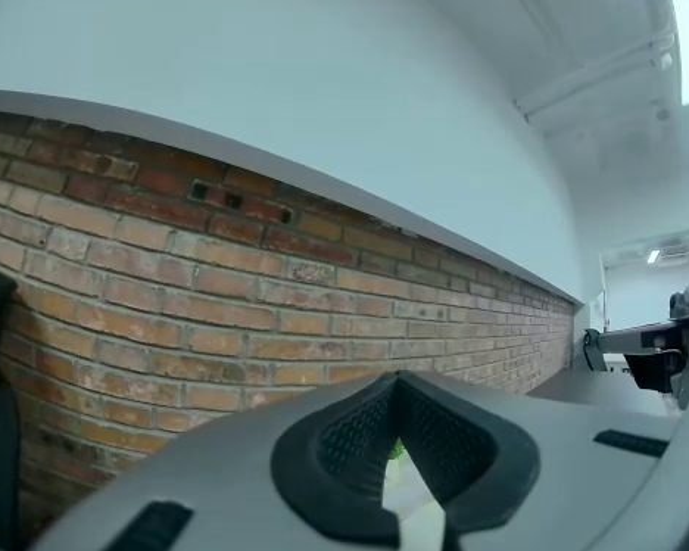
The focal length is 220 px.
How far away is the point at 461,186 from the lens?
60.1cm

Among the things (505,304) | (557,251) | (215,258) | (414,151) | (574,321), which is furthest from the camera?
(574,321)

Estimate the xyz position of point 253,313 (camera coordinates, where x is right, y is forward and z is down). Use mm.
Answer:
(-190, 464, 78)

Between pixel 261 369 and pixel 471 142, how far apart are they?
3.223ft

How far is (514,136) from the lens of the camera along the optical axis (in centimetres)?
95.1

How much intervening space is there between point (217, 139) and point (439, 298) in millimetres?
724

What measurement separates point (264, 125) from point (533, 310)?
158.7 cm

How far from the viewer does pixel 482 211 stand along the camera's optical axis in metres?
0.642

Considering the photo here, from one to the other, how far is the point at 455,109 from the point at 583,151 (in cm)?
238.1

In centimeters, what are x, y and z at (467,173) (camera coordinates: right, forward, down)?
(39.9, 62.9, -34.6)

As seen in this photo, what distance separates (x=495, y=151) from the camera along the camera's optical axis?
771 millimetres

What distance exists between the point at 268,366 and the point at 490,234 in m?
0.764

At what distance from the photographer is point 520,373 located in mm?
945

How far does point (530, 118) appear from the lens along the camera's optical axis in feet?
3.777

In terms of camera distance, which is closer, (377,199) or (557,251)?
(377,199)

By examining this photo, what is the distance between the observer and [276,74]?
37.0 centimetres

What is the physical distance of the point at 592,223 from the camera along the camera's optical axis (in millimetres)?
1611

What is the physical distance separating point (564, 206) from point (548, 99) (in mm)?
1040

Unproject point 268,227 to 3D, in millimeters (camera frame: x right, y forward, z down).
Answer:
(-170, 492, -104)

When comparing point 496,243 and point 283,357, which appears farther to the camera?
point 496,243

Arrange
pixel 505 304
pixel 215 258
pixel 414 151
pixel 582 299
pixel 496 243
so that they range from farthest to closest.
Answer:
pixel 582 299 → pixel 505 304 → pixel 496 243 → pixel 414 151 → pixel 215 258

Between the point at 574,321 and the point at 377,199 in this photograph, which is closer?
the point at 377,199

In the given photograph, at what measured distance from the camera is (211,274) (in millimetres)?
435
